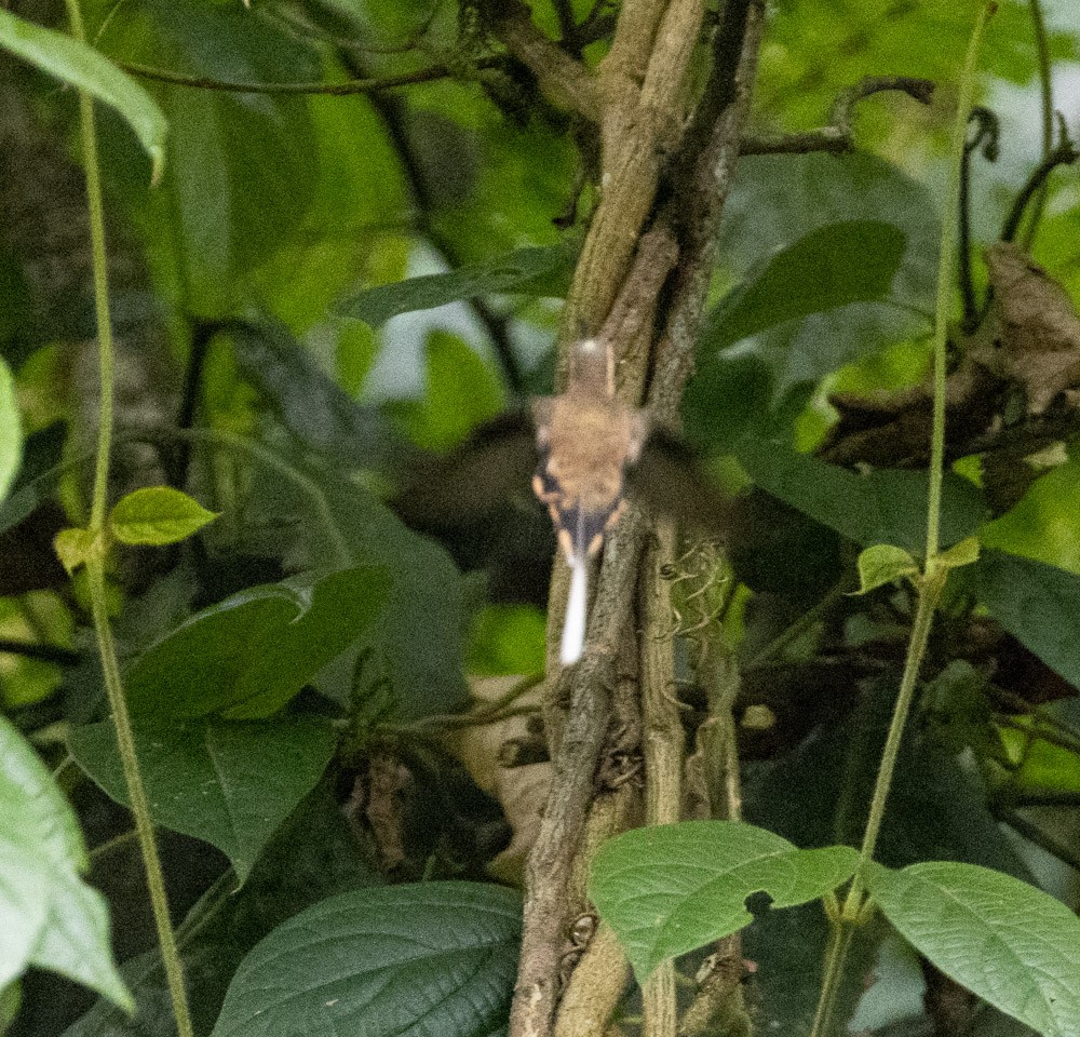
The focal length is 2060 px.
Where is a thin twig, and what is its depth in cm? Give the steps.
Location: (305, 86)
Opposite edges: (120, 67), (499, 61)
Size in the image = √((499 - 120)² + (67 - 61)²) = 379 px
Real size ≈ 14.2 cm
Depth = focal length · real size / size in the image = 2060 · 14.2 / 379 = 77.2 cm
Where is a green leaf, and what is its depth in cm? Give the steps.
Location: (701, 884)
Opposite edges: (595, 903), (856, 856)
Size in the image = √((856 - 595)² + (903 - 856)²) = 265 px
Real size ≈ 7.3 cm
Depth = focal length · real size / size in the image = 2060 · 7.3 / 265 = 56.7 cm
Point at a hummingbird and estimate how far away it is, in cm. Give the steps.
Location: (574, 474)
Opposite edges: (392, 503), (697, 468)
Size in the image = √((697 - 392)² + (503 - 468)²) = 307 px
Real size ≈ 9.3 cm
Depth = focal length · real size / size in the image = 2060 · 9.3 / 307 = 62.4 cm
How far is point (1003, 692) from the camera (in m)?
0.84
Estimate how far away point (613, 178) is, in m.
0.69
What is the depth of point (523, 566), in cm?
96.8
